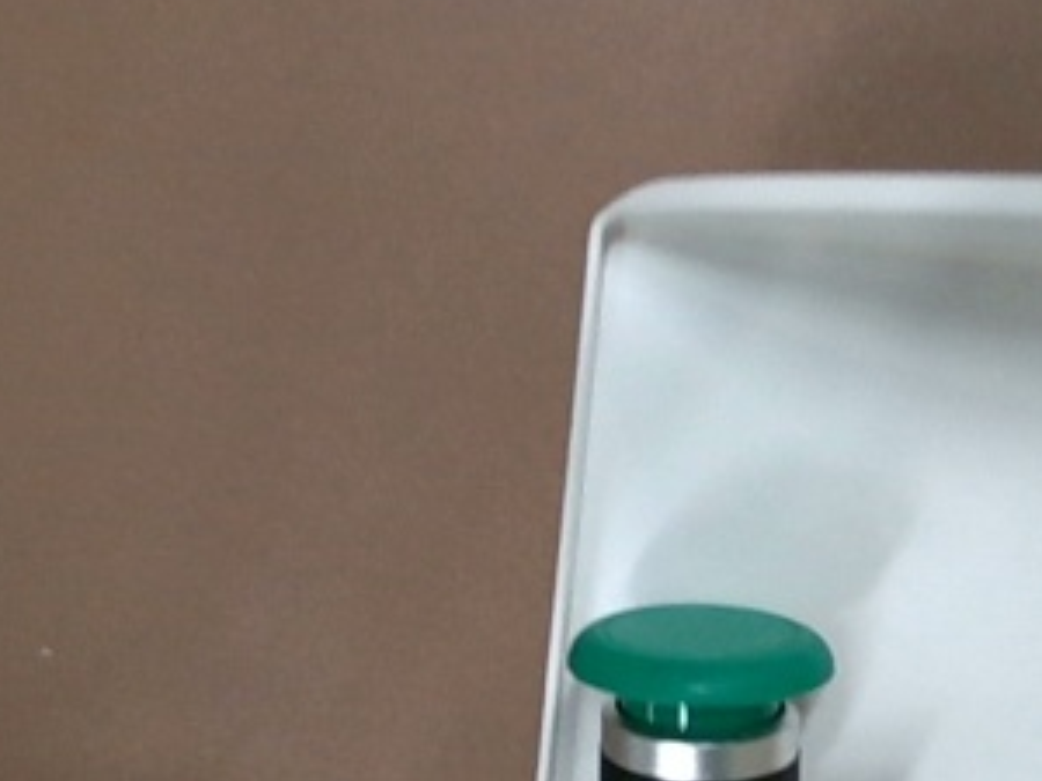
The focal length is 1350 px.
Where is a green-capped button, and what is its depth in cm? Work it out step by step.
Location: (692, 671)
Endpoints: (574, 671), (831, 671)
Apparent size = 831 − 574 = 257 px
Real size ≈ 3.6 cm
Depth = focal length × real size / apparent size = 1350 × 3.6 / 257 = 18.9 cm
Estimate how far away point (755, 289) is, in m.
0.212
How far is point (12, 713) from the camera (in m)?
0.305
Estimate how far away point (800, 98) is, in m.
0.295
